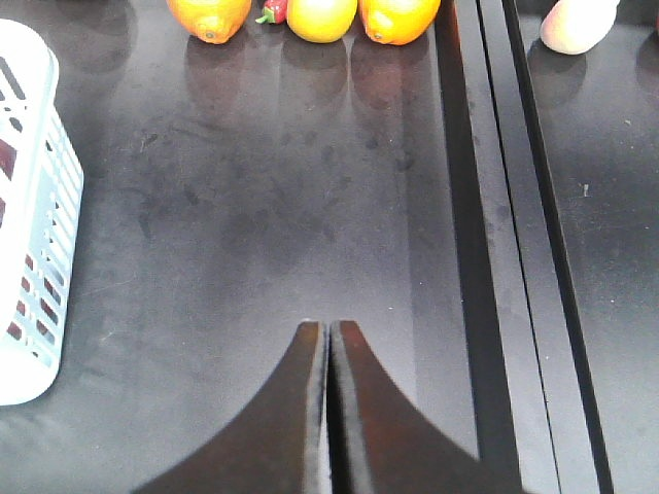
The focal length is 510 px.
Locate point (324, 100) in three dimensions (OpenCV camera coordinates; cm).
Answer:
(-1.0, -13.9, 55.9)

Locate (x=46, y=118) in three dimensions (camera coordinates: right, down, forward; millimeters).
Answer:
(-193, -74, 347)

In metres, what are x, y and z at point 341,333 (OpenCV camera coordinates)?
(0.002, 0.023, 0.110)

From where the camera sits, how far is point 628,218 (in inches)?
19.53

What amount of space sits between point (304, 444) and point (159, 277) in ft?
1.30

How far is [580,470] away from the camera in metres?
0.34

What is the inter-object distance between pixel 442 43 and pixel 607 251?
0.28 m

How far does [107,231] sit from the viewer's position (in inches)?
17.98

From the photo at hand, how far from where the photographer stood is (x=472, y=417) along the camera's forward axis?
15.75 inches

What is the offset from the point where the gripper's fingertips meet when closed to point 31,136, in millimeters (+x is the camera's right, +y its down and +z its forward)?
(-192, -88, 206)

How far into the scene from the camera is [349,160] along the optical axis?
52.0cm

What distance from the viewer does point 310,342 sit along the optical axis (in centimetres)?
10.4

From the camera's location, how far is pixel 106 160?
49.7 centimetres

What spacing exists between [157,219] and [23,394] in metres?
0.17

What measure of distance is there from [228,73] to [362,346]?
522 millimetres

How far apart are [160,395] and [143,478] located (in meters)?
0.06

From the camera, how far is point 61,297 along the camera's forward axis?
0.39 meters

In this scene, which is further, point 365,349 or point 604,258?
point 604,258

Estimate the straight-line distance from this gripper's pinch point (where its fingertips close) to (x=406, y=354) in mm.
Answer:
317

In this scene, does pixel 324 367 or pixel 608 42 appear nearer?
pixel 324 367

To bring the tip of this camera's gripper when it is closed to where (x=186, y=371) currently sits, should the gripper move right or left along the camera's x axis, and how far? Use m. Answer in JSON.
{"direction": "left", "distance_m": 0.115}

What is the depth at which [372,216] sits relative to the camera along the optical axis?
1.599ft

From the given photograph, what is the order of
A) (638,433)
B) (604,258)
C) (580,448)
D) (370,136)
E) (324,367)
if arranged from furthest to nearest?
(370,136)
(604,258)
(638,433)
(580,448)
(324,367)

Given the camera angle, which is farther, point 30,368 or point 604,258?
point 604,258

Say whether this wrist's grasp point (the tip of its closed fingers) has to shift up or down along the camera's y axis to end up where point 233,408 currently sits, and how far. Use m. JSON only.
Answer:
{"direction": "down", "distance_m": 0.107}

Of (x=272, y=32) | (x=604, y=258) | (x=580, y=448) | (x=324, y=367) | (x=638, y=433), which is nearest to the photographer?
(x=324, y=367)

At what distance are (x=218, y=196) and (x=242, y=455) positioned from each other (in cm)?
43.5
